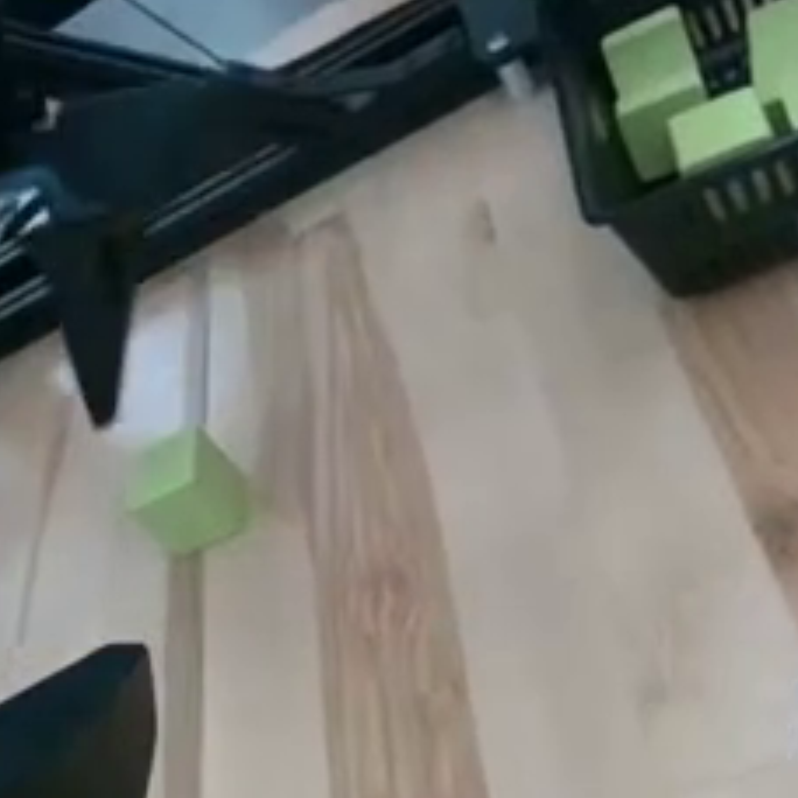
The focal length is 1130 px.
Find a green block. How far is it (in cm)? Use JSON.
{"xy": [183, 481], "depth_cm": 39.1}
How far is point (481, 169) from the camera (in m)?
0.47
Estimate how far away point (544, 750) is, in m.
0.29
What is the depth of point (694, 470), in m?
0.32
